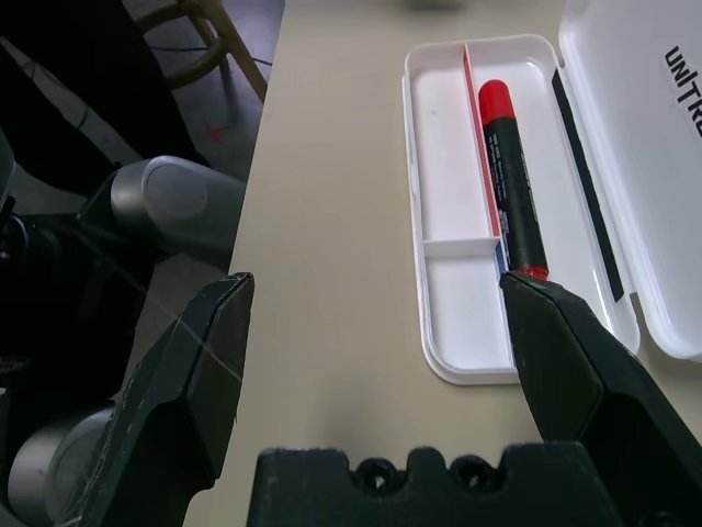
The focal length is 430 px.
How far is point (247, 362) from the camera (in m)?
0.204
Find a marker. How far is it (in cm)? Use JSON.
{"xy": [522, 242], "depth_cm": 19.6}
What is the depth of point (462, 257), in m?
0.211
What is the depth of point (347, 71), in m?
0.283
